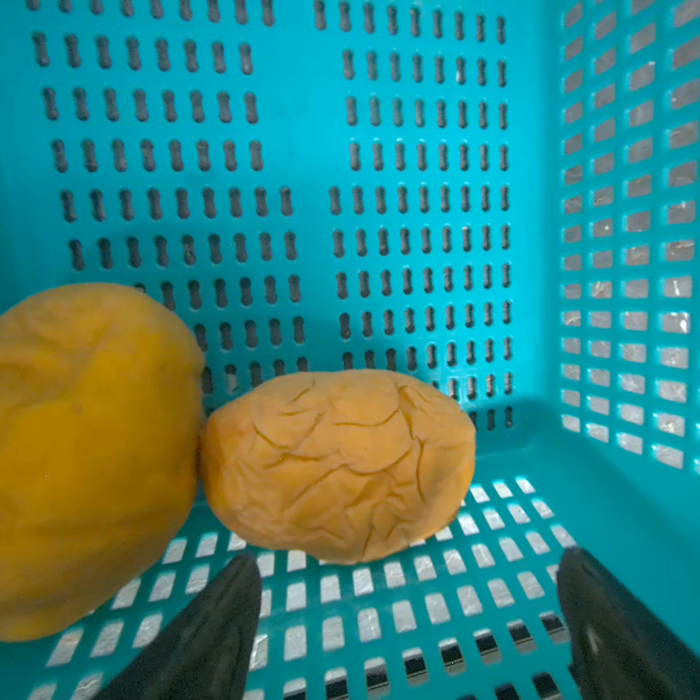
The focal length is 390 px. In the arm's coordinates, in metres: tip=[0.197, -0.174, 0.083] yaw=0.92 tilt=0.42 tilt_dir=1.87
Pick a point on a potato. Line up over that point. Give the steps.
Potato: pixel (336, 468)
Where the gripper would land: (386, 523)
Gap right in the picture ≈ -0.014 m
Gap up in the picture ≈ 0.017 m
Picture right, in the arm's axes = (cos(yaw), sin(yaw)) = (cos(0.92), sin(0.92)) = (0.606, 0.796)
Picture up, in the arm's axes = (-sin(yaw), cos(yaw)) = (-0.796, 0.606)
Move = gap right × picture right + gap up × picture up = -0.014 × (0.606, 0.796) + 0.017 × (-0.796, 0.606) = (-0.022, -0.001) m
Goal = tip + move = (0.197, -0.174) + (-0.022, -0.001) = (0.175, -0.175) m
Distance to move = √((-0.022)² + (-0.001)²) = 0.022 m
Lined up to begin with (within 0.02 m)? 0.022 ≥ 0.02, so no
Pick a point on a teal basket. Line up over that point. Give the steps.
Teal basket: pixel (609, 214)
Where the gripper would land: (386, 523)
Gap right in the picture ≈ 0.087 m
Gap up in the picture ≈ 0.090 m
Picture right, in the arm's axes = (cos(yaw), sin(yaw)) = (cos(0.92), sin(0.92)) = (0.606, 0.796)
Picture up, in the arm's axes = (-sin(yaw), cos(yaw)) = (-0.796, 0.606)
Move = gap right × picture right + gap up × picture up = 0.087 × (0.606, 0.796) + 0.090 × (-0.796, 0.606) = (-0.019, 0.124) m
Goal = tip + move = (0.197, -0.174) + (-0.019, 0.124) = (0.178, -0.050) m
Distance to move = √((-0.019)² + 0.124²) = 0.125 m
Lined up to begin with (within 0.02 m)? 0.125 ≥ 0.02, so no
